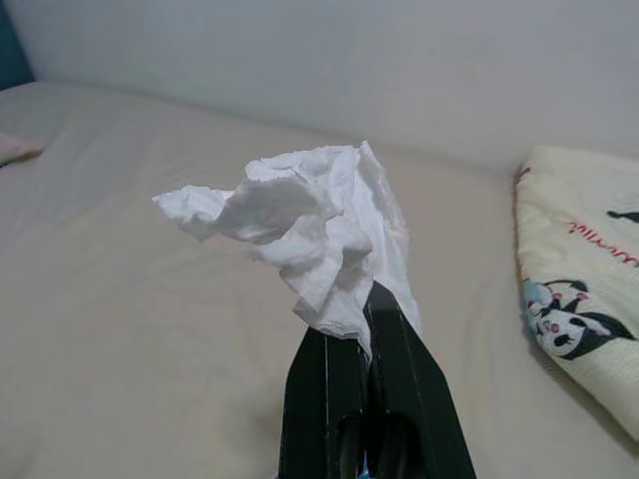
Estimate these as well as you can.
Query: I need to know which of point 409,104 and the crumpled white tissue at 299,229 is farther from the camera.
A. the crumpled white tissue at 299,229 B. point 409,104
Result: B
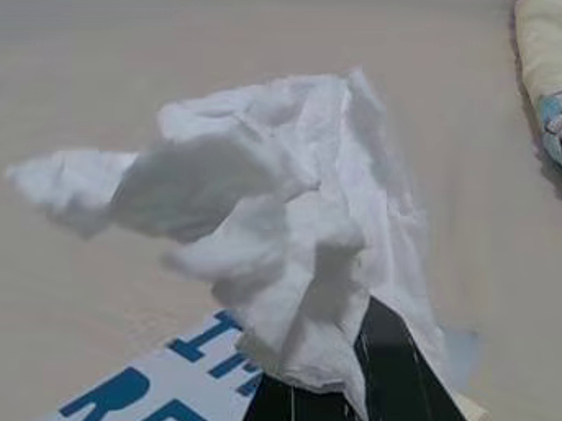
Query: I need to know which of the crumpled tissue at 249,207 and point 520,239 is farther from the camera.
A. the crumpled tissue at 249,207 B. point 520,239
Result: B
